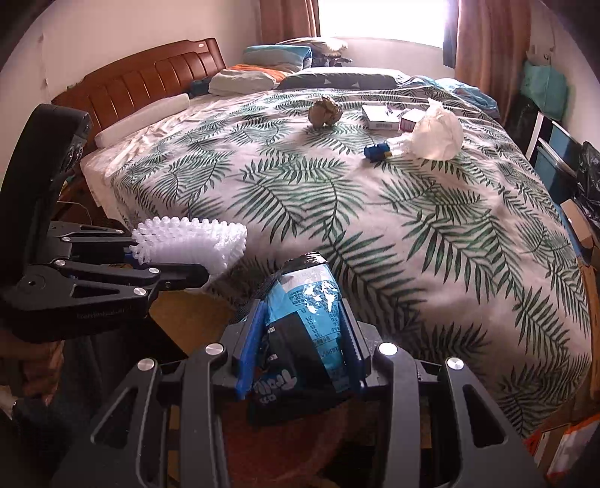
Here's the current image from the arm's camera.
Q1. Find the distance between the white plastic bag seen at [437, 131] and the camera. Answer in a sentence.
A1. I'd say 27.6 centimeters.

Q2. How far does the spot at [452, 301] sit from the blue-capped bottle seen at [377, 151]? Answer in a sentence.
A2. It comes to 24.7 centimeters.

Q3. What distance separates the blue-capped bottle seen at [377, 151] from the camera? Tell me briefly.
A3. Around 31.4 centimeters.

Q4. Please estimate how far the white plastic bag seen at [437, 131] lies from the crumpled brown paper ball seen at [324, 111]. Tell me briefly.
A4. Roughly 23.7 centimeters.

Q5. Where along the depth axis is the crumpled brown paper ball seen at [324, 111], counting from the camera? Answer in a sentence.
A5. The crumpled brown paper ball seen at [324, 111] sits about 41.6 centimeters away.

